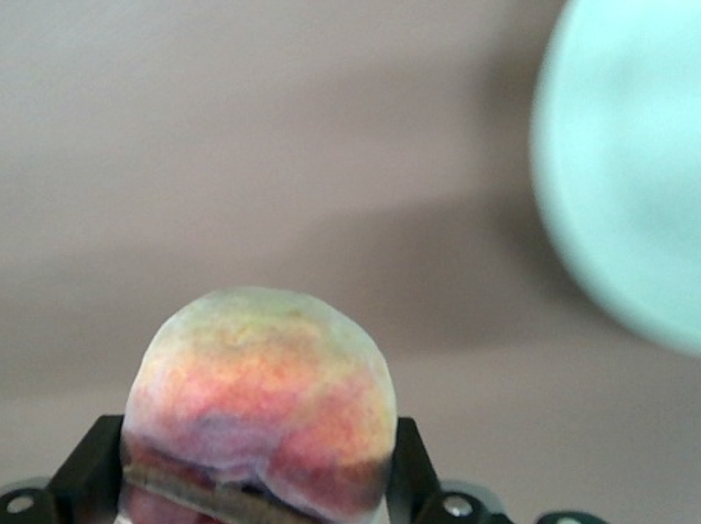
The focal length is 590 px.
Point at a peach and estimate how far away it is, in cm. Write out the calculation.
Pixel: (262, 397)
Opposite edges: (122, 436), (392, 442)
Size in the image = sqrt((392 - 122)^2 + (442 - 436)^2) = 270 px
True size: about 6.2 cm
Distance = focal length * true size / size in the image = 590 * 6.2 / 270 = 13.5 cm
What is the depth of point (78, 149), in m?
0.29
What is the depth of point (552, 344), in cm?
29.7
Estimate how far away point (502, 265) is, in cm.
28.6
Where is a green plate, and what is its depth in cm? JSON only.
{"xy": [657, 120], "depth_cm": 25.2}
